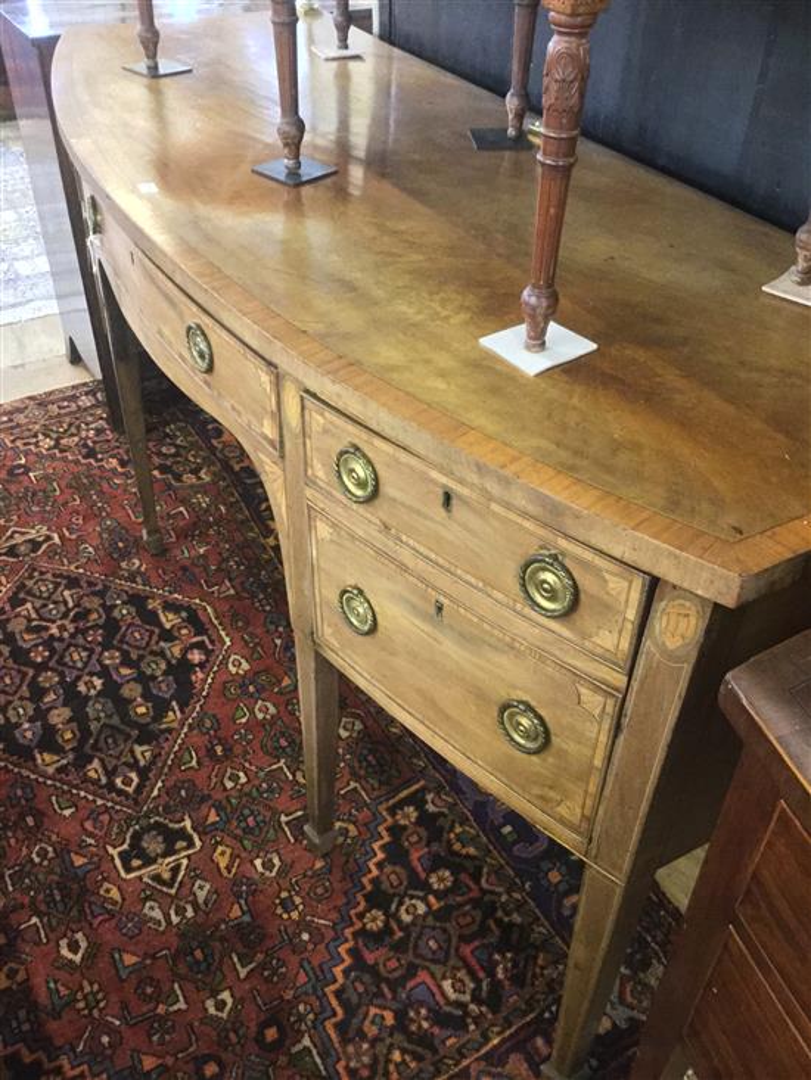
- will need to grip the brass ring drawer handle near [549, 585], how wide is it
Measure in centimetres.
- around 5.2 centimetres
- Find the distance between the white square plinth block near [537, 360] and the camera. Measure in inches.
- around 63.7 inches
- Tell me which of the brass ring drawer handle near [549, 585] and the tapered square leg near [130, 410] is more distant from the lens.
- the tapered square leg
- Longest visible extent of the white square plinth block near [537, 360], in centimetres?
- around 12.5 centimetres
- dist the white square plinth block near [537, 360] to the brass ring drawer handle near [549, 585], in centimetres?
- around 26.2 centimetres
